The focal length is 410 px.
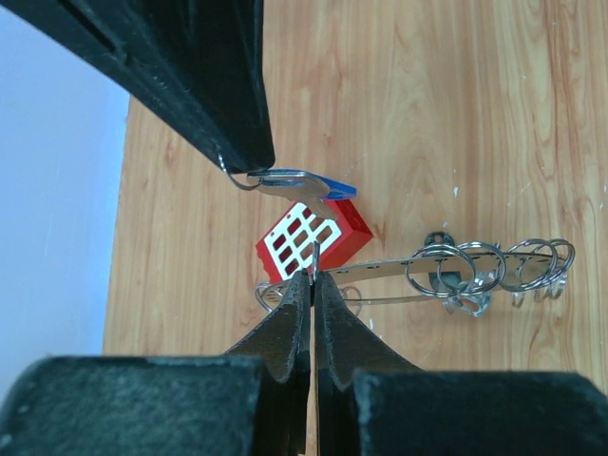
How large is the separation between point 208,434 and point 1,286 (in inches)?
27.13

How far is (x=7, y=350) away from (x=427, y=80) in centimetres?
63.8

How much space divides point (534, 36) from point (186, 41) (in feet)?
0.918

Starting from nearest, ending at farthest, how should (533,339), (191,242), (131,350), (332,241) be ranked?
(533,339), (332,241), (191,242), (131,350)

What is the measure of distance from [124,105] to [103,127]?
6.1cm

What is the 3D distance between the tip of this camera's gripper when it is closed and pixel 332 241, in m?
0.186

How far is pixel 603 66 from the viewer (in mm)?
252

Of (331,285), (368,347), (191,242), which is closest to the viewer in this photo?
(368,347)

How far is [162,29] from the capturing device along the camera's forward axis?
3.73 inches

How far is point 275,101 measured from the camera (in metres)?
0.461

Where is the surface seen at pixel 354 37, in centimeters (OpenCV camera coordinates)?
(4.9, -18.4, 39.6)

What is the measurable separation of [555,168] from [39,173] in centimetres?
67.1

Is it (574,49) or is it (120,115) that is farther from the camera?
(120,115)

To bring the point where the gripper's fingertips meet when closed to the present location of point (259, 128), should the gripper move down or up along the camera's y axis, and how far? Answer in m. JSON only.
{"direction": "up", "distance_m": 0.047}

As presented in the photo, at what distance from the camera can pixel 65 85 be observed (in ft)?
2.187

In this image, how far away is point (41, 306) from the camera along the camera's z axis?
2.008 feet

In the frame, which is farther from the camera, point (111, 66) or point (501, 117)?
point (501, 117)

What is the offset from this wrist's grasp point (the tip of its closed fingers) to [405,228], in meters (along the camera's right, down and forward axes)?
(0.078, -0.018, 0.180)

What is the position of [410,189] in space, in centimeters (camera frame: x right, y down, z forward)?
(8.7, -3.1, 33.1)

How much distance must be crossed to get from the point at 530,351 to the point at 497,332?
0.076 feet

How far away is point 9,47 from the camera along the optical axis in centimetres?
61.4

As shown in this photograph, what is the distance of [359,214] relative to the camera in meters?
0.359

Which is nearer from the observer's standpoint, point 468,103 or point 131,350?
point 468,103

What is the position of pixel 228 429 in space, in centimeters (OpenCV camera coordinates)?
(-0.6, 1.5, 3.1)

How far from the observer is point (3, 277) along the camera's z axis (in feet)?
1.905

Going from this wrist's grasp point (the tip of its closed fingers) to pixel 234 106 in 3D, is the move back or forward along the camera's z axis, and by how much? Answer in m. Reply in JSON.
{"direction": "back", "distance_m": 0.037}

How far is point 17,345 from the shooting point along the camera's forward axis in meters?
0.585
